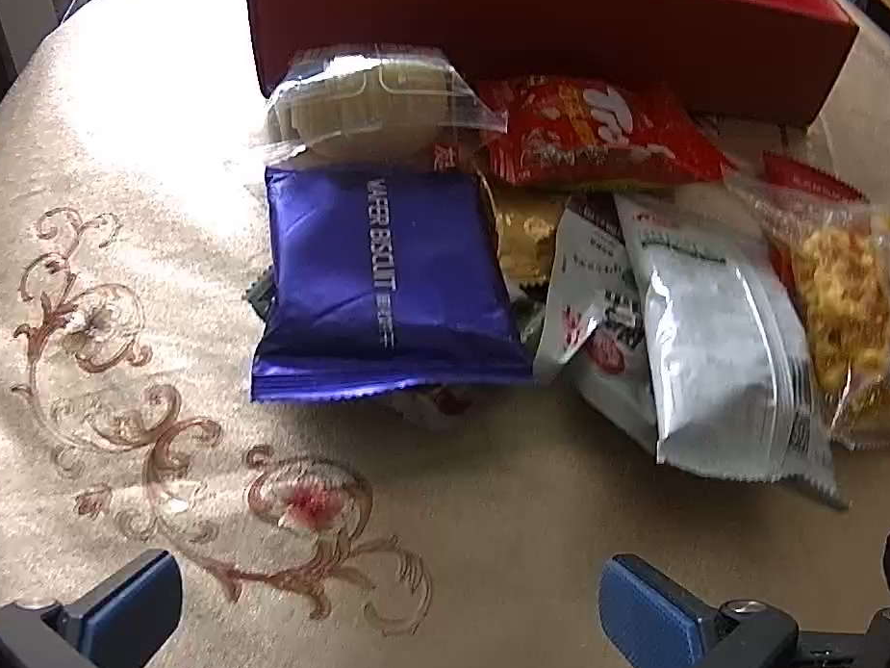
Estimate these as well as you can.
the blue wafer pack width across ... 6.7cm
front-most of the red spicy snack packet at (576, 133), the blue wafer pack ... The blue wafer pack
